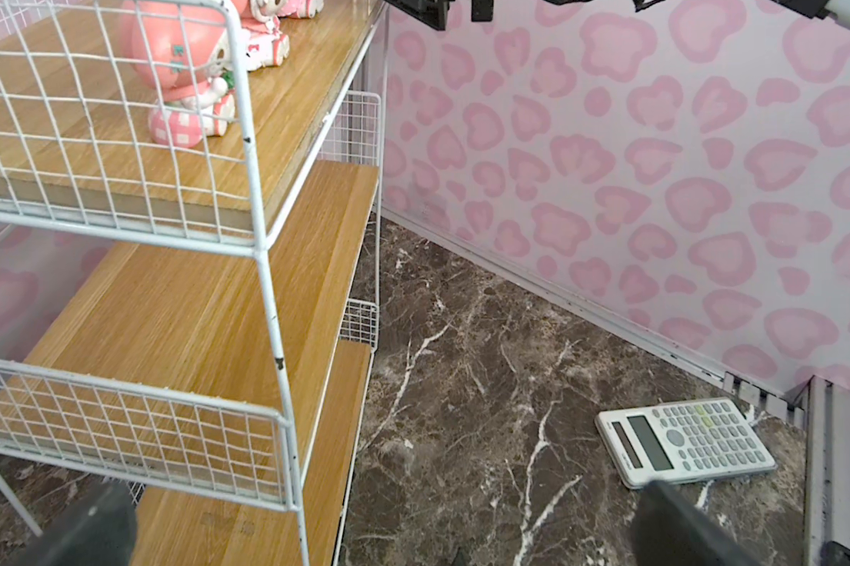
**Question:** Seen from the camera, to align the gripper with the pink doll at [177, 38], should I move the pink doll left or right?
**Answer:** right

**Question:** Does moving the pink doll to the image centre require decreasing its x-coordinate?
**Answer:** no

